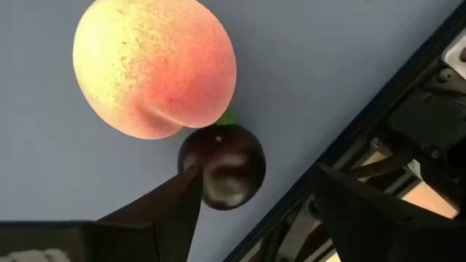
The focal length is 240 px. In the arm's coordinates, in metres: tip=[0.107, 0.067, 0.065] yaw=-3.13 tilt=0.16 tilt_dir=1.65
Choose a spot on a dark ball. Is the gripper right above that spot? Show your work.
Dark ball: at (222, 165)
Where the gripper would land: (247, 105)
Gap right in the image ≈ -0.017 m
Gap up in the image ≈ -0.016 m
Image right, in the arm's axes = (cos(yaw), sin(yaw)) = (cos(-3.13), sin(-3.13)) = (-1.000, -0.012)
Image up, in the arm's axes = (-sin(yaw), cos(yaw)) = (0.012, -1.000)
Move = gap right × image right + gap up × image up = -0.017 × (-1.000, -0.012) + (-0.016) × (0.012, -1.000) = (0.017, 0.016) m
New position = tip + move = (0.107, 0.067) + (0.017, 0.016) = (0.124, 0.083) m
Length of the move = √(0.017² + 0.016²) = 0.023 m
Lined up (within 0.02 m)? 0.023 ≥ 0.02, so no
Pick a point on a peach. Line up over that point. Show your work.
Peach: at (154, 67)
Where the gripper would land: (247, 105)
Gap right in the image ≈ -0.042 m
Gap up in the image ≈ 0.046 m
Image right, in the arm's axes = (cos(yaw), sin(yaw)) = (cos(-3.13), sin(-3.13)) = (-1.000, -0.012)
Image up, in the arm's axes = (-sin(yaw), cos(yaw)) = (0.012, -1.000)
Move = gap right × image right + gap up × image up = -0.042 × (-1.000, -0.012) + 0.046 × (0.012, -1.000) = (0.043, -0.045) m
New position = tip + move = (0.107, 0.067) + (0.043, -0.045) = (0.150, 0.022) m
Length of the move = √(0.043² + (-0.045)²) = 0.062 m
Lined up to begin with (within 0.02 m)? 0.062 ≥ 0.02, so no
